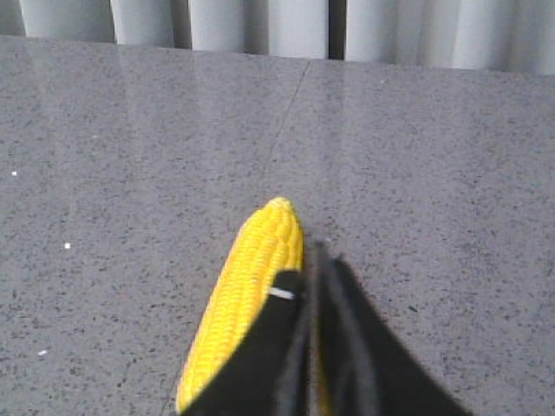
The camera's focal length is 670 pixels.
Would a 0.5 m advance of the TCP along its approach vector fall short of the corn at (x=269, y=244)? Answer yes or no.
no
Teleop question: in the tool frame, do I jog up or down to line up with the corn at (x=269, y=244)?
down
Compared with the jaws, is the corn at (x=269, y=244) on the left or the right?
left
